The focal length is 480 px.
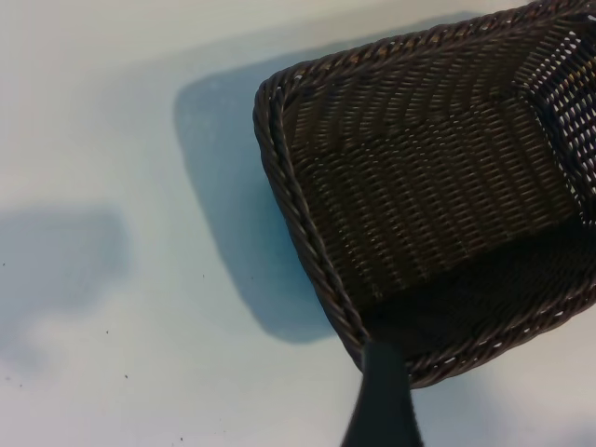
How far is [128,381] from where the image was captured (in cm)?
30.8

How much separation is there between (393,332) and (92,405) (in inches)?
7.59

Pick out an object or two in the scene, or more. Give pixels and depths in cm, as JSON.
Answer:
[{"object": "basket", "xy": [298, 204], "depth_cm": 28.6}]

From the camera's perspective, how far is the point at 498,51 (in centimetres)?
37.7

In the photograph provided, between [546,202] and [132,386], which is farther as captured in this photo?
[546,202]

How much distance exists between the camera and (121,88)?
0.36m

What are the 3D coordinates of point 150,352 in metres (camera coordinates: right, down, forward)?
(-0.100, 0.093, 0.317)

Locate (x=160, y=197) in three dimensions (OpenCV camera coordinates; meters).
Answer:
(-0.102, -0.009, 0.346)

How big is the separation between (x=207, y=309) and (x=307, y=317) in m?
0.07

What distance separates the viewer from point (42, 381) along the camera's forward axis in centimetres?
29.2

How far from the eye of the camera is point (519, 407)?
0.38 meters

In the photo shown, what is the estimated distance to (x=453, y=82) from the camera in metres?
0.39

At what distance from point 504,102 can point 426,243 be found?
158 mm

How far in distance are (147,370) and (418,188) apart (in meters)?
0.24

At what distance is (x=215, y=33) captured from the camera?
15.61 inches

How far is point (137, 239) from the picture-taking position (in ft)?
1.09
